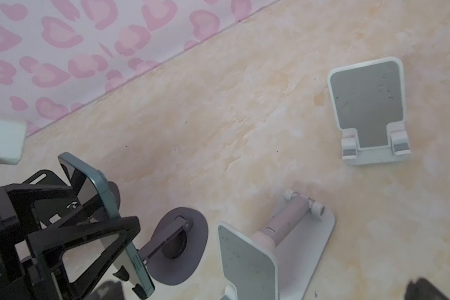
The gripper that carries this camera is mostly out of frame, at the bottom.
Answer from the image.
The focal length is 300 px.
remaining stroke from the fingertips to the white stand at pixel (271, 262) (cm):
9
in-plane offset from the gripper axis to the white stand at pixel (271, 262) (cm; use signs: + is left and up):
-1, -9
